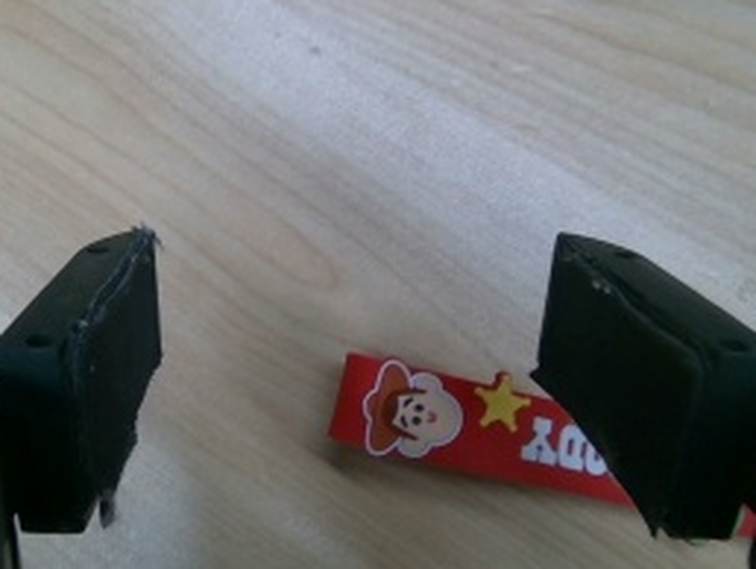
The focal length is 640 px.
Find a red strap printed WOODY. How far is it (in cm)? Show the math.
Location: (490, 432)
Opposite edges: (477, 472), (496, 377)
Size in pixels = √((496 - 477)² + (472 - 377)²) = 97 px
Real size ≈ 1.7 cm
Depth = focal length × real size / size in pixels = 640 × 1.7 / 97 = 11.2 cm
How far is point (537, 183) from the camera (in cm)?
13.7
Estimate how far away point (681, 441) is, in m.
0.069
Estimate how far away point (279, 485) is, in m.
0.126
